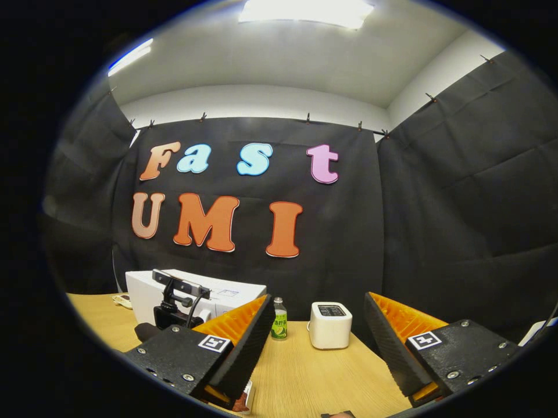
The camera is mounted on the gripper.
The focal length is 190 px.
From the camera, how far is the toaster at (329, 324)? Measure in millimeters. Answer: The toaster at (329, 324) sits about 440 millimeters away.
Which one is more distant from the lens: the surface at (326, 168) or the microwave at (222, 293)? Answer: The surface at (326, 168) is the farther one.
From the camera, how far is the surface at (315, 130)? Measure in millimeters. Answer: The surface at (315, 130) sits about 1098 millimeters away.
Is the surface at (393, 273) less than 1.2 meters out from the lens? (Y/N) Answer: Y
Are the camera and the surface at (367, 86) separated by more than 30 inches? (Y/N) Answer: Y
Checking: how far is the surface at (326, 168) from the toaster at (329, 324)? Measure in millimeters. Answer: Just about 880 millimeters.
